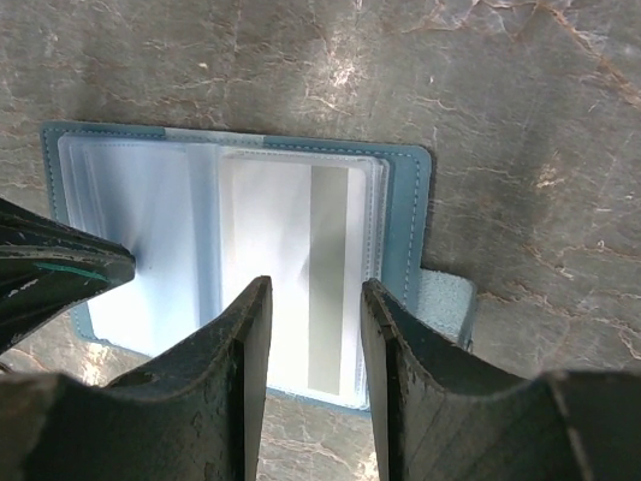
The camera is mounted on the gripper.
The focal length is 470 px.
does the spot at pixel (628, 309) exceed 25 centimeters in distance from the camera no
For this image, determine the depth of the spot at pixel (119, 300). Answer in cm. 21.1 centimeters
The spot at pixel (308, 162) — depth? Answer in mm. 162 millimeters
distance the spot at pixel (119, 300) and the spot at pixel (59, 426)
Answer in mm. 190 millimeters
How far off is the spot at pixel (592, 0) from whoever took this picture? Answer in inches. 5.0 inches
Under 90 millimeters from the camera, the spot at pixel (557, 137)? no
